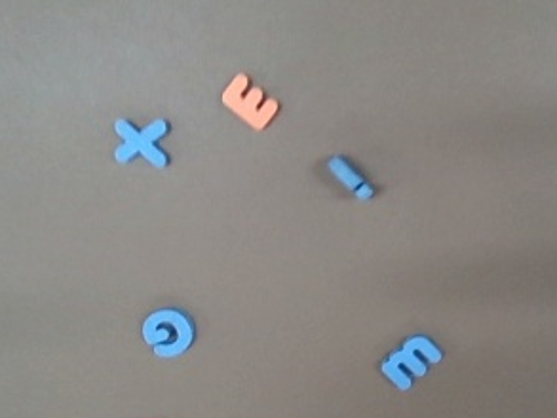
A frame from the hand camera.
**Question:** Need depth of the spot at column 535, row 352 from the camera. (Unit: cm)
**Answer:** ~47.8 centimetres

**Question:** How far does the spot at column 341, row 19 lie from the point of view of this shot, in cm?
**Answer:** ~46.0 centimetres

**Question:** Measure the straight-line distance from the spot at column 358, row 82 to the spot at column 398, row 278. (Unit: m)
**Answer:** ~0.129 metres

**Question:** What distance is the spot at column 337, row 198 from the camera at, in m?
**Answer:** ~0.476 metres

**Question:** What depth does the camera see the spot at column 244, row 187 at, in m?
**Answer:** ~0.481 metres

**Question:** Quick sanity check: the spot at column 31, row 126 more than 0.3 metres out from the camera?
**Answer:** Yes

